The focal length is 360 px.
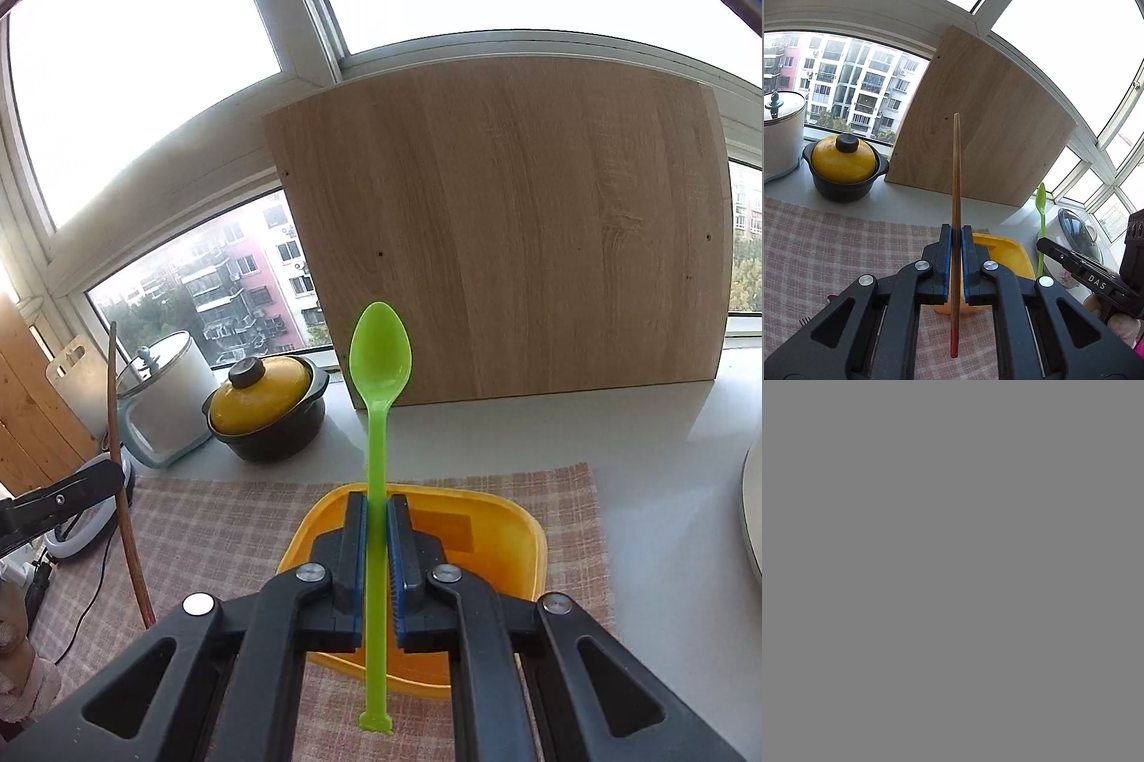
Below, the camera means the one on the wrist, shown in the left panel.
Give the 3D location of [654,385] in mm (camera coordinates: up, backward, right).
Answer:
(1, -390, 374)

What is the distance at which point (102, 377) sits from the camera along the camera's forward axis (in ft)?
2.16

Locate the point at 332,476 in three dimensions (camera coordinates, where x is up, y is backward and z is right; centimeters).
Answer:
(-11.5, -42.2, -5.9)

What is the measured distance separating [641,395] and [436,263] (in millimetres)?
317

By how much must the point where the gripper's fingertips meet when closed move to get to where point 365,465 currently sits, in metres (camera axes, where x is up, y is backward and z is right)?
(-0.055, -0.298, -0.016)

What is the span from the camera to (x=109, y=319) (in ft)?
2.15

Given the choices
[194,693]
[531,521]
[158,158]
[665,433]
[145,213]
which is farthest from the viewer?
[145,213]

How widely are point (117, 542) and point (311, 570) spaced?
1.772 feet

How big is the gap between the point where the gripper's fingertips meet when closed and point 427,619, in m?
0.06

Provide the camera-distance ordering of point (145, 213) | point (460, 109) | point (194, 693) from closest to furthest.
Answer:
point (194, 693) < point (460, 109) < point (145, 213)

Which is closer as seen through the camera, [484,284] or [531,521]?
[531,521]

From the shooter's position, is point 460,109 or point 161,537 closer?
point 460,109

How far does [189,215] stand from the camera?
0.44m

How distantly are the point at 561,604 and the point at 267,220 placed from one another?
0.57m

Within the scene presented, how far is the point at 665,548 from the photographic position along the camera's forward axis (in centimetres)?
23.2

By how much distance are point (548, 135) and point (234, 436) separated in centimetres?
49.3

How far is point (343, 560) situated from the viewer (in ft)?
0.27

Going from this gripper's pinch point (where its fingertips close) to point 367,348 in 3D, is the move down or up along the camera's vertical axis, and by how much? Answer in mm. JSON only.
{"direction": "up", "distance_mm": 59}

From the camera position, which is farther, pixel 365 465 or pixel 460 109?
pixel 365 465

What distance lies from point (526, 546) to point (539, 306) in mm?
292

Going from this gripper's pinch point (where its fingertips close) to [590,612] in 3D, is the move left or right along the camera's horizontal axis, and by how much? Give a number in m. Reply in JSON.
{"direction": "right", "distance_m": 0.179}

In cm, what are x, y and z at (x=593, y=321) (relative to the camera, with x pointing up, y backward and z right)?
(7.5, -37.2, 25.3)

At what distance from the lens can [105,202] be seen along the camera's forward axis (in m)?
0.42

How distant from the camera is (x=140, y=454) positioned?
45.9 cm

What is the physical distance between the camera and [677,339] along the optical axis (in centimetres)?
34.9

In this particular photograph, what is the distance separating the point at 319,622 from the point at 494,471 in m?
0.34

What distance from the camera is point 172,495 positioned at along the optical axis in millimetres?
457
